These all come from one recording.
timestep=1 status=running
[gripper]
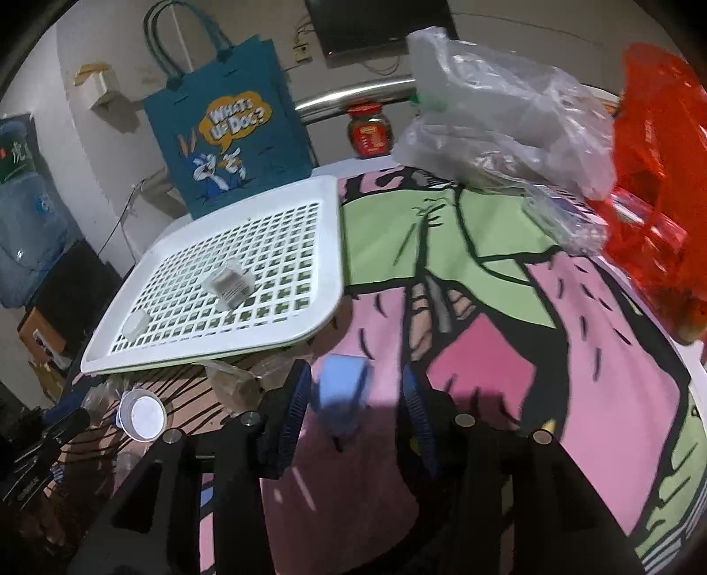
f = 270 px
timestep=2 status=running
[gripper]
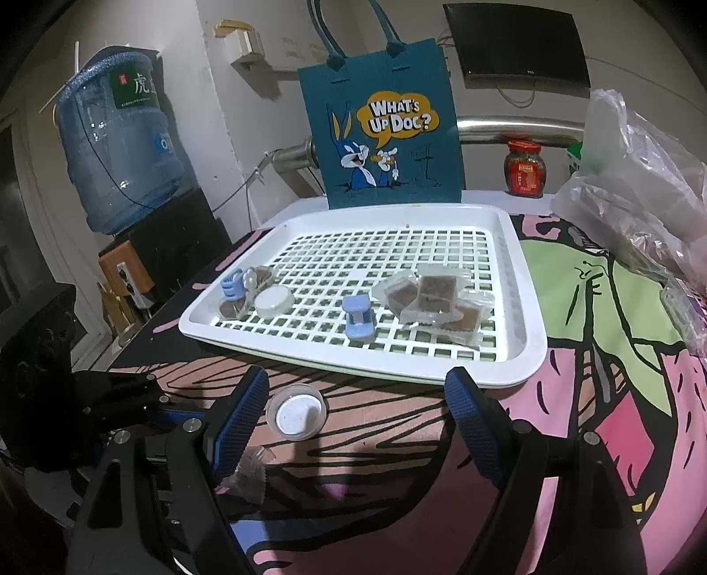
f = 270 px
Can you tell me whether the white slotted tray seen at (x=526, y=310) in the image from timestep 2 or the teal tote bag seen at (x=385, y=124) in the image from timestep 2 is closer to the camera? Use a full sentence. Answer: Checking the white slotted tray seen at (x=526, y=310) in the image from timestep 2 against the teal tote bag seen at (x=385, y=124) in the image from timestep 2, the one with less depth is the white slotted tray.
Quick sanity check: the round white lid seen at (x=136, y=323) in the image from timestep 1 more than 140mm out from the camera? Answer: yes
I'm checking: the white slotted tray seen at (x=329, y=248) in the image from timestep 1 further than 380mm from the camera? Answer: no
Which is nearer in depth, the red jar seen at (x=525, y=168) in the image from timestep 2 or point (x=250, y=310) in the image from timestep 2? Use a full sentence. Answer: In the comparison between the red jar seen at (x=525, y=168) in the image from timestep 2 and point (x=250, y=310) in the image from timestep 2, the closer to the camera is point (x=250, y=310) in the image from timestep 2.
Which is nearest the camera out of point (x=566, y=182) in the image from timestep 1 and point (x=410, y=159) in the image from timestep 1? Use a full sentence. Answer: Between point (x=410, y=159) in the image from timestep 1 and point (x=566, y=182) in the image from timestep 1, the nearer to the camera turns out to be point (x=566, y=182) in the image from timestep 1.
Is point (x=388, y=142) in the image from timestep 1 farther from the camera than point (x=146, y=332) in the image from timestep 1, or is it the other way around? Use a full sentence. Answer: Of the two, point (x=388, y=142) in the image from timestep 1 and point (x=146, y=332) in the image from timestep 1, the farther is point (x=388, y=142) in the image from timestep 1.
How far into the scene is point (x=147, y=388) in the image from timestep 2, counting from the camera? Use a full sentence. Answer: Relative to the camera, point (x=147, y=388) in the image from timestep 2 sits at a depth of 147mm.
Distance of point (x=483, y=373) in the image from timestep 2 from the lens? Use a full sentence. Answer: The depth of point (x=483, y=373) in the image from timestep 2 is 127mm.
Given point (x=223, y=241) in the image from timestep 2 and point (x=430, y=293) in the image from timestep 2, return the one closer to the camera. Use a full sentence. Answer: For point (x=223, y=241) in the image from timestep 2 versus point (x=430, y=293) in the image from timestep 2, closer to the camera is point (x=430, y=293) in the image from timestep 2.
